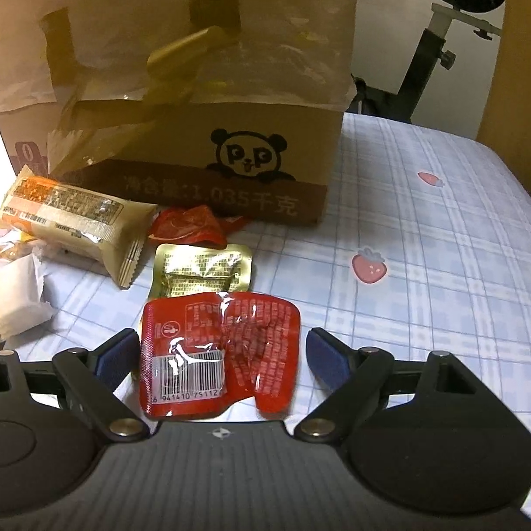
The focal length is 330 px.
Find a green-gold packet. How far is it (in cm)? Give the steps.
Position in the image: (202, 270)
Edge pixels: (153, 272), (251, 272)
Apparent size = 251 − 153 = 98 px
True size ≈ 5.9 cm
Depth = focal length × true size / apparent size = 330 × 5.9 / 98 = 19.9 cm
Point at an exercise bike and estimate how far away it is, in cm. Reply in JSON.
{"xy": [442, 30], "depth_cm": 52.6}
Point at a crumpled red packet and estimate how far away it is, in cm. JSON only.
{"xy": [189, 224], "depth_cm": 21.1}
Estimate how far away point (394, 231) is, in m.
0.216
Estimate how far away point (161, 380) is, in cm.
13.9
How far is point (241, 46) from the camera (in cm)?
14.5
